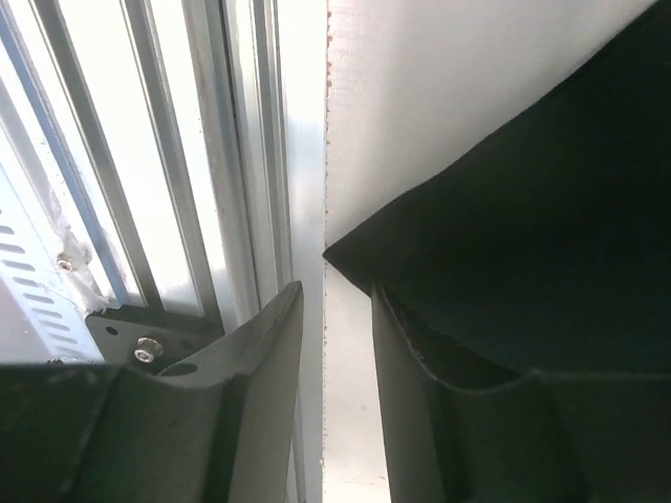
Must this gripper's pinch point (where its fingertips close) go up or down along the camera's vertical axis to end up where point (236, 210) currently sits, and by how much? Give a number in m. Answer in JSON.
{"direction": "up", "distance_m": 0.036}

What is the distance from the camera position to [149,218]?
0.165 meters

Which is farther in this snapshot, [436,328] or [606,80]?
[436,328]

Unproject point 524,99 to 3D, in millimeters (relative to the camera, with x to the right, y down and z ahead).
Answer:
(52, -43, 111)

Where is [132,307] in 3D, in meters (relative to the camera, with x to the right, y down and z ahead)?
(-0.103, 0.026, 0.206)

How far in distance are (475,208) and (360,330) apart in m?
0.079

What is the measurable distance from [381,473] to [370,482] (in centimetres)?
1.7

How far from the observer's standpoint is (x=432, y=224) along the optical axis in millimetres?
139

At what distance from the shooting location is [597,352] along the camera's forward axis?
14.6 cm

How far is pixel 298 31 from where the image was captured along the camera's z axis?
0.114 meters

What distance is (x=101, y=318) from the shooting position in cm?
20.1

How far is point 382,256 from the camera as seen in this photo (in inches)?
5.92

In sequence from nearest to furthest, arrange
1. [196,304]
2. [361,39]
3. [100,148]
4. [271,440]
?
[271,440] < [361,39] < [100,148] < [196,304]

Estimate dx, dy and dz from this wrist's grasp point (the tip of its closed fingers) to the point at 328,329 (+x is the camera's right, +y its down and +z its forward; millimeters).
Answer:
(-2, 16, 39)

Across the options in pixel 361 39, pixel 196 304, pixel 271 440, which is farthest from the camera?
pixel 196 304

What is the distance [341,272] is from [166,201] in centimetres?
7.3

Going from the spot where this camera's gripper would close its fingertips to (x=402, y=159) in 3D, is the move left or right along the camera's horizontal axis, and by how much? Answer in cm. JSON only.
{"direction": "right", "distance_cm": 2.2}

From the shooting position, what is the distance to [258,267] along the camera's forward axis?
0.175 metres

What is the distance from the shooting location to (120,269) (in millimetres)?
188

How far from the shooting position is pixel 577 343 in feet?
0.480

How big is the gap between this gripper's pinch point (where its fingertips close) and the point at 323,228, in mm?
29

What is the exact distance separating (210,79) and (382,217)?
7.1 centimetres

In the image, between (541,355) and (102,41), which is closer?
(102,41)

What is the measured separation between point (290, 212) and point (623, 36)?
10.8 cm

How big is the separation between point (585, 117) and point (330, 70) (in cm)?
7.2

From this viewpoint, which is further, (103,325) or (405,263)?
(103,325)

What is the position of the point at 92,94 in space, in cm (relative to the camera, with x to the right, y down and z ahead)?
(-8.1, -5.4, 13.5)
